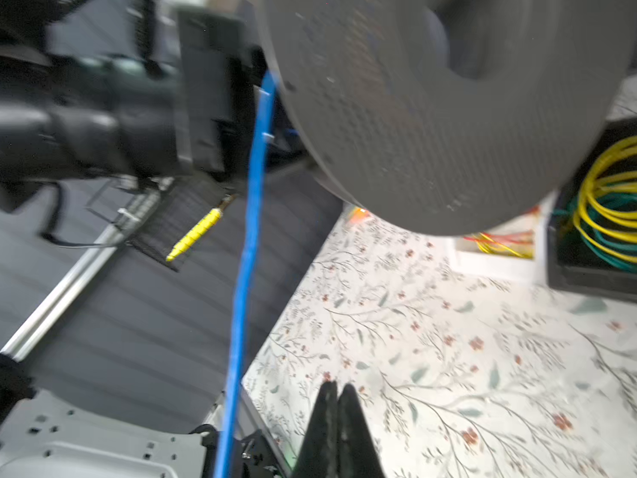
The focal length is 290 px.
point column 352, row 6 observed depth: 11.4 cm
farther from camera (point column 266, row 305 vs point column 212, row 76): point column 266, row 305
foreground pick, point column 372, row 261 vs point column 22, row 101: point column 22, row 101
